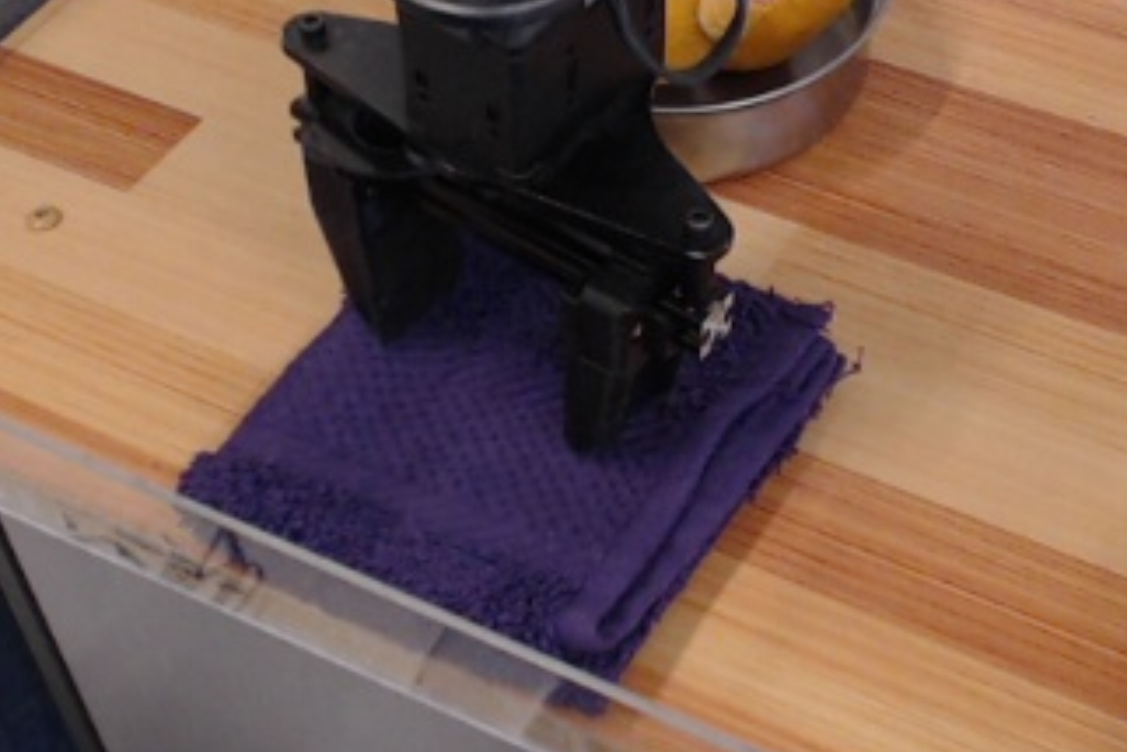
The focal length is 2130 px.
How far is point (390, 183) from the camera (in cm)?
42.1
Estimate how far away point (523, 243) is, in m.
0.407
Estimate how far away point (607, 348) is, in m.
0.395
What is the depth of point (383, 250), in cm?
42.9
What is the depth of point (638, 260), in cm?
38.9
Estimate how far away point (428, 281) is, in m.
0.450
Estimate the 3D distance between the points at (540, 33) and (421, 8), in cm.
2.3
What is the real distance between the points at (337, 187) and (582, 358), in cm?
6.0
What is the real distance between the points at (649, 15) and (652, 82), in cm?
1.5
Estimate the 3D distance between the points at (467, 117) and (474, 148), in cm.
0.7
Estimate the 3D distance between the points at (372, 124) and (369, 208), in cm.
1.7
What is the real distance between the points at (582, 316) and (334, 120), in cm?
6.8
